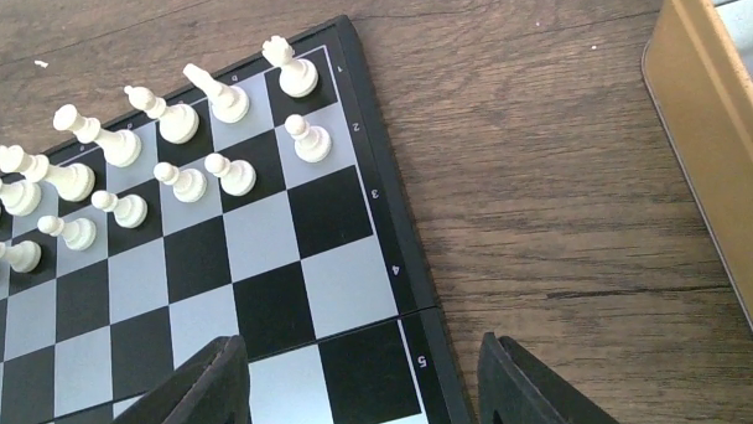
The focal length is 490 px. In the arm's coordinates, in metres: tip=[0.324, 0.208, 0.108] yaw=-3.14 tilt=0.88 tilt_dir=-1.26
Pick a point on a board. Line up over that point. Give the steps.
Board: pixel (305, 265)
Going straight down, the gripper lands at: (439, 375)
Gap right in the image ≈ -0.051 m
Gap up in the image ≈ 0.041 m
Image right, in the arm's axes = (cos(yaw), sin(yaw)) = (cos(-3.14), sin(-3.14)) = (-1.000, -0.002)
Image up, in the arm's axes = (-sin(yaw), cos(yaw)) = (0.002, -1.000)
Move = gap right × image right + gap up × image up = -0.051 × (-1.000, -0.002) + 0.041 × (0.002, -1.000) = (0.051, -0.041) m
New position = tip + move = (0.324, 0.208) + (0.051, -0.041) = (0.375, 0.167) m
Distance to move = √(0.051² + (-0.041)²) = 0.065 m
Lined up before moving (within 0.02 m)? 0.065 ≥ 0.02, so no
